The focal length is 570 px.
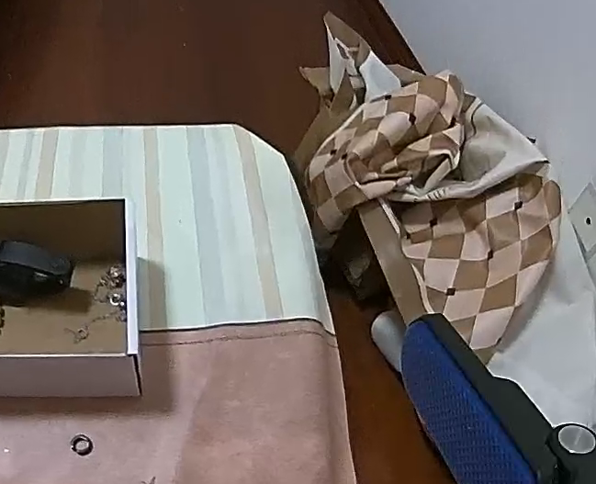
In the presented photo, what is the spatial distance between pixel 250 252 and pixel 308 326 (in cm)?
7.7

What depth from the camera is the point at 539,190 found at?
76.3cm

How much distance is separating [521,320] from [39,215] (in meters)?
0.66

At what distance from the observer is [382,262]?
2.517 feet

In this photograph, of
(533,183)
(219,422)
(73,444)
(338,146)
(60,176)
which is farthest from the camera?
(338,146)

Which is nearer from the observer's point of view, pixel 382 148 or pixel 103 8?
pixel 382 148

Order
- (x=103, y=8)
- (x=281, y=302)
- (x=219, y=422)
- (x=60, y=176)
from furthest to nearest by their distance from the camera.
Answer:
(x=103, y=8)
(x=60, y=176)
(x=281, y=302)
(x=219, y=422)

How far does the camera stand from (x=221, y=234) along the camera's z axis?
0.46m

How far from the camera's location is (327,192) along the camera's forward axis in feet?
2.67

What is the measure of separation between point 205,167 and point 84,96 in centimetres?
82.8

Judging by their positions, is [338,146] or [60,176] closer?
[60,176]

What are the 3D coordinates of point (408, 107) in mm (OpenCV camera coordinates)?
(167, -191, 812)

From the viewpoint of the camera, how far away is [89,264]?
0.42 metres

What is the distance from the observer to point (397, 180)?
815 mm

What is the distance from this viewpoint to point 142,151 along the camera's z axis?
497 mm

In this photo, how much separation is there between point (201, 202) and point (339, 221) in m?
0.36

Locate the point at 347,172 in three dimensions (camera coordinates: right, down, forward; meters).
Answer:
(0.069, -0.094, 0.777)

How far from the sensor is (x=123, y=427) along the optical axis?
1.161 ft

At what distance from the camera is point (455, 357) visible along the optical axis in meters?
0.10

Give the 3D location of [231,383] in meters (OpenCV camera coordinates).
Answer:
(-0.043, 0.099, 0.387)

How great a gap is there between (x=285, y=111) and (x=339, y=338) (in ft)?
1.84

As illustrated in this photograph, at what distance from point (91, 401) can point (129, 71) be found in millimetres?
1062
